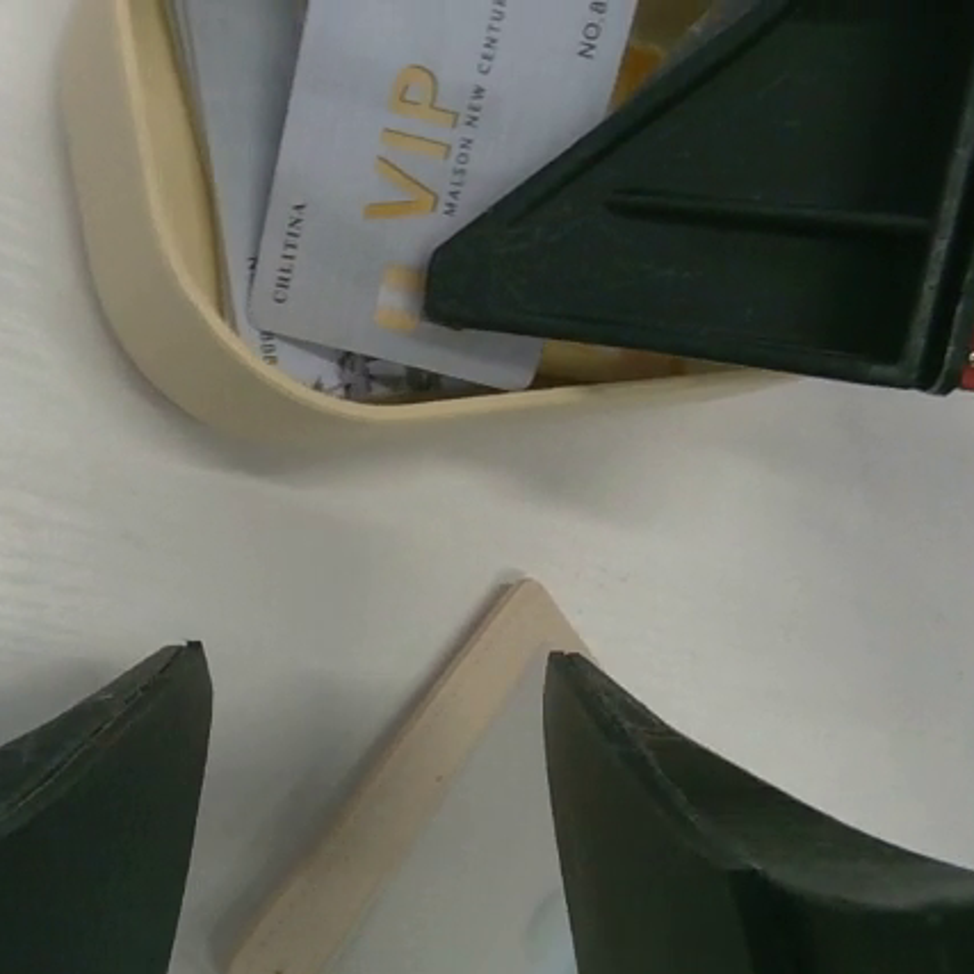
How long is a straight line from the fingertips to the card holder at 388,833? about 7.1cm
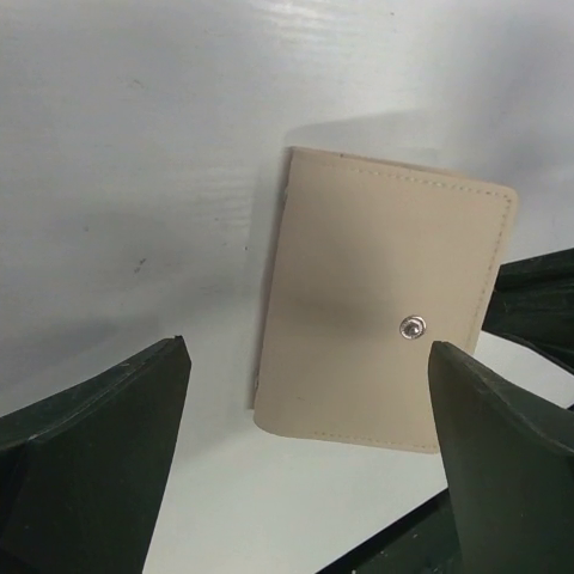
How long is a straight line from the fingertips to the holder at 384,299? about 4.3cm
